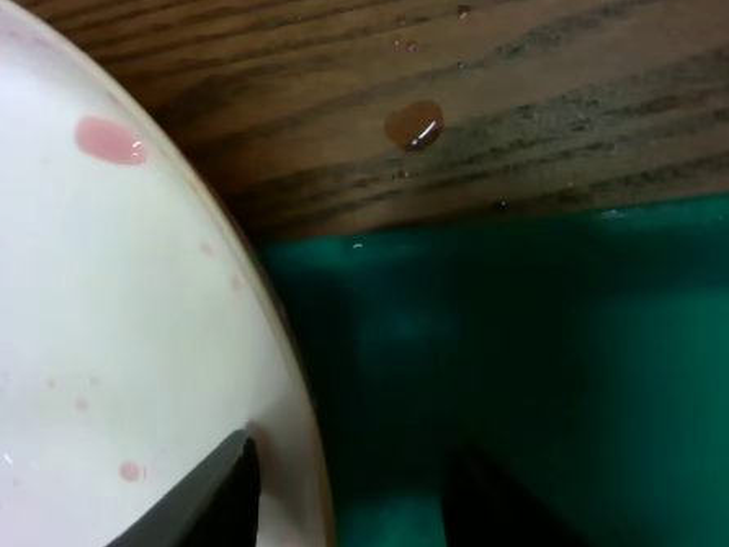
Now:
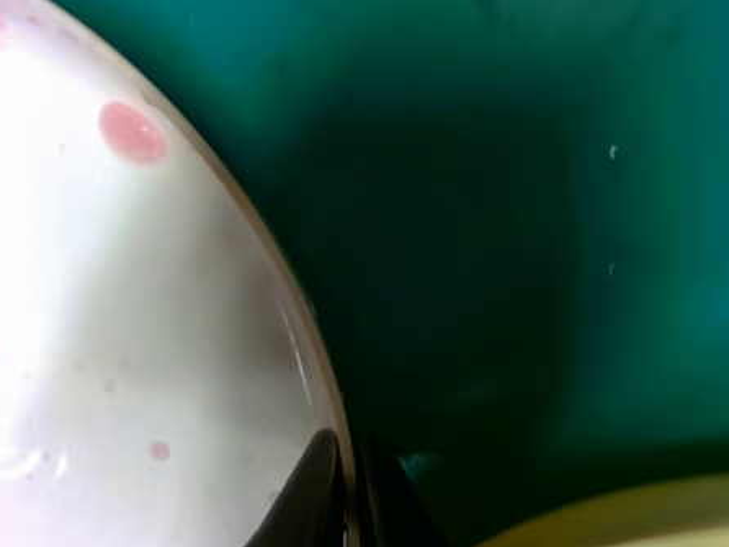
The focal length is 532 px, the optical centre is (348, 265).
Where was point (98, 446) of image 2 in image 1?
out of view
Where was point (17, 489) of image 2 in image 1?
out of view
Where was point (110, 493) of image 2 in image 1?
out of view
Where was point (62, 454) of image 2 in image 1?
out of view
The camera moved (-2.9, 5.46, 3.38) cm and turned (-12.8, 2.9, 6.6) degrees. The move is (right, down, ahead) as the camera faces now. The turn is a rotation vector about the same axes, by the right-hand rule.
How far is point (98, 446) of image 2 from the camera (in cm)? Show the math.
In image 1: out of view, so can't triangulate
Estimated depth ≈ 12.6 cm
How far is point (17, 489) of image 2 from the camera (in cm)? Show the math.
In image 1: out of view, so can't triangulate
Estimated depth ≈ 13.7 cm
